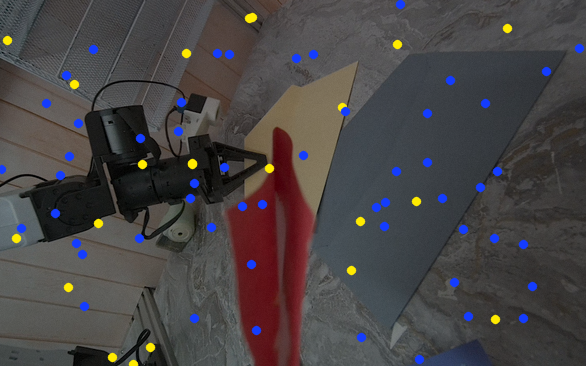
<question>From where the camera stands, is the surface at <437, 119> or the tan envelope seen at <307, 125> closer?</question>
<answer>the surface at <437, 119></answer>
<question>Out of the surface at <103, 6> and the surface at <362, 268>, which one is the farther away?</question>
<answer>the surface at <103, 6></answer>
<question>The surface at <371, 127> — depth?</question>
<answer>306 millimetres</answer>
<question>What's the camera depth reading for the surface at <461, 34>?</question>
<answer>266 millimetres</answer>
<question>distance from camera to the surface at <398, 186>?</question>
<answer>255 millimetres</answer>
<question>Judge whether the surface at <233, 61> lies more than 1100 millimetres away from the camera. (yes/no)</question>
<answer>no</answer>
